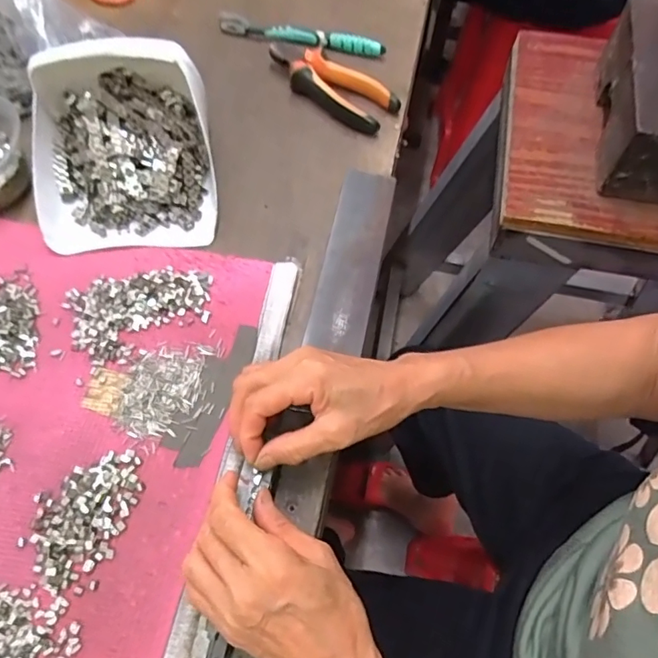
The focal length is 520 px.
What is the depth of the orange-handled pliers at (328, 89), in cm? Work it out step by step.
Opposite edges: (269, 45), (396, 115)
True size across the view ≈ 15.1 cm
Size in pixels = √((396 - 269)² + (115 - 45)²) = 145 px
Distance = focal length · true size / size in pixels = 520 · 15.1 / 145 = 54.2 cm
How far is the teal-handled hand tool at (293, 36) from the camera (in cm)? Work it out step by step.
Opposite edges: (219, 22), (386, 50)
True size across the view ≈ 18.7 cm
Size in pixels = √((386 - 219)² + (50 - 22)²) = 169 px
Distance = focal length · true size / size in pixels = 520 · 18.7 / 169 = 57.5 cm
